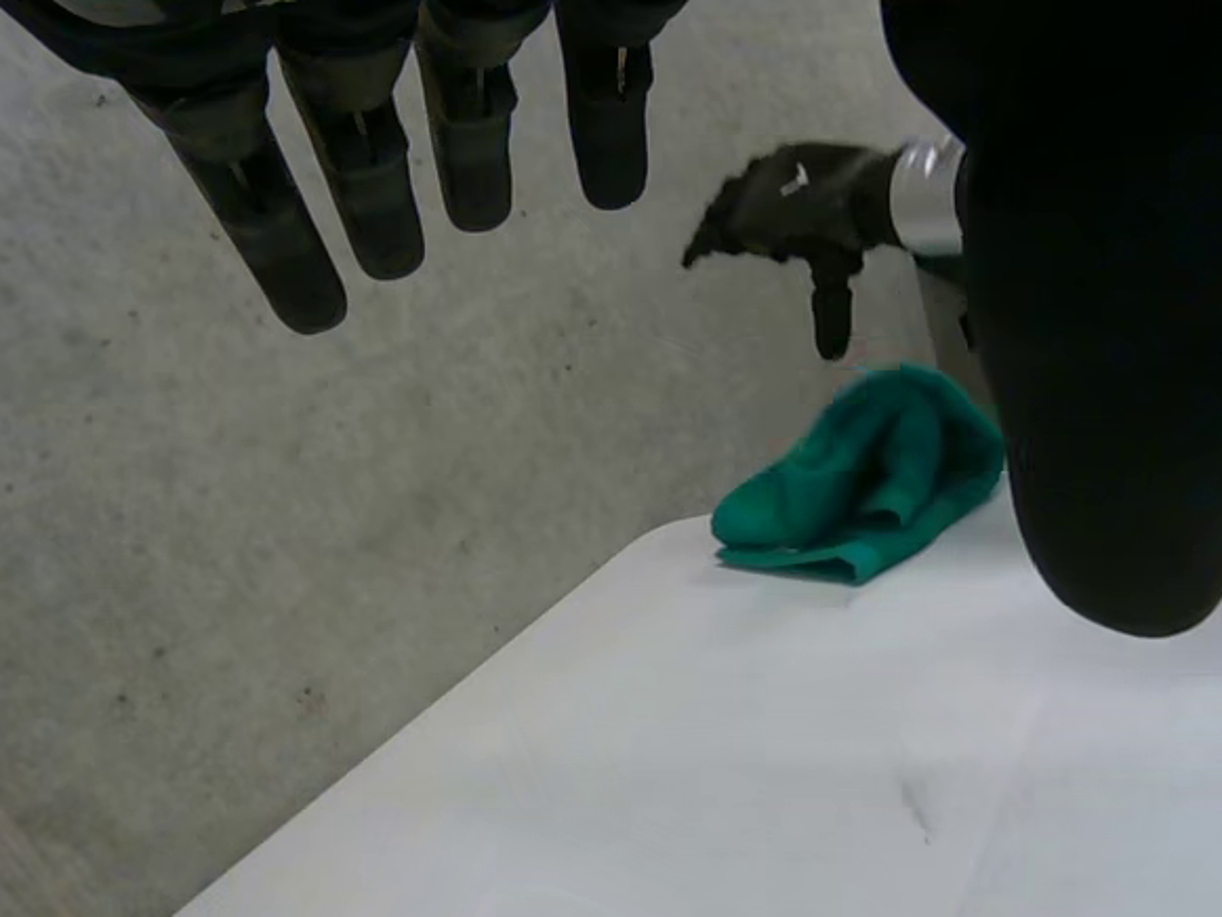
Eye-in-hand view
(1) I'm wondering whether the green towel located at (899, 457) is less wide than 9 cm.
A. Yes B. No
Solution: B.
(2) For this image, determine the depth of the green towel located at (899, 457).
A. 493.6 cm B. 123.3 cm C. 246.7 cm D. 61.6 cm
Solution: D.
